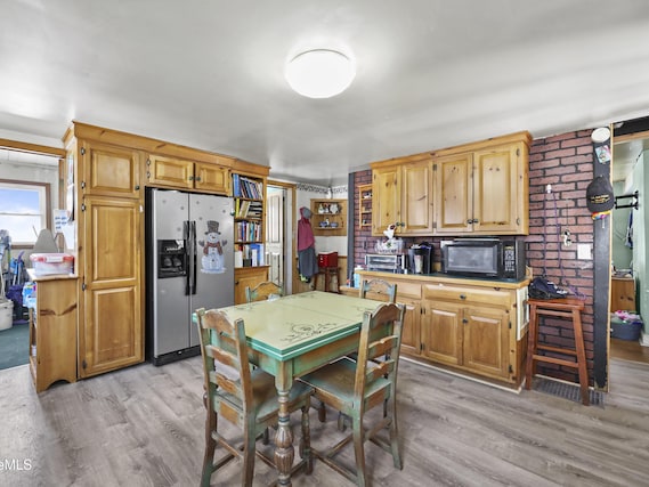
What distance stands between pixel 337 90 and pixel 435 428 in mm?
2352

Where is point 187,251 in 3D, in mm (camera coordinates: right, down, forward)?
(-1523, 86, 3321)

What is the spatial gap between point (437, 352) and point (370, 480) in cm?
174

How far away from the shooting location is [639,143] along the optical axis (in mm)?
3563

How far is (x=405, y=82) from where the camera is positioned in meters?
2.07

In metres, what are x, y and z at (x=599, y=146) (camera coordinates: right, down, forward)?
(2.46, -0.87, 2.87)

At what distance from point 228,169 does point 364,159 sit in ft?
5.70

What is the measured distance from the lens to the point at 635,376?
10.2ft

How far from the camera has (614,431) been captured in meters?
2.21

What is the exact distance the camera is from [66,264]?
2.81m

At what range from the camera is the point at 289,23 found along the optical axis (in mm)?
1479

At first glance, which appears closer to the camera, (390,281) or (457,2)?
(457,2)

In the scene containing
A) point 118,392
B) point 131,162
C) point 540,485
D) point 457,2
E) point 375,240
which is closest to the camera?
point 457,2

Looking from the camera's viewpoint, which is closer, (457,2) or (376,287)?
(457,2)

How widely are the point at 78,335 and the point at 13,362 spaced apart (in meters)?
1.17

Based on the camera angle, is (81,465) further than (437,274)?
No

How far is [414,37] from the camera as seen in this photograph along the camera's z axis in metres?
1.60

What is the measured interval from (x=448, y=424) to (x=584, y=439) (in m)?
0.84

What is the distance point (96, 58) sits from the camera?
171 centimetres

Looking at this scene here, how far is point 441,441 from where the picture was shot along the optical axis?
204 centimetres

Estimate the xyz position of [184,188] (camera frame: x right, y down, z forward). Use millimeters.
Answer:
(-1620, -633, 3443)

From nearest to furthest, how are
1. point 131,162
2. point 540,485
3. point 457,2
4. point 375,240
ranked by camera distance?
point 457,2
point 540,485
point 131,162
point 375,240

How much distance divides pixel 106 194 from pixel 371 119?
2.60m
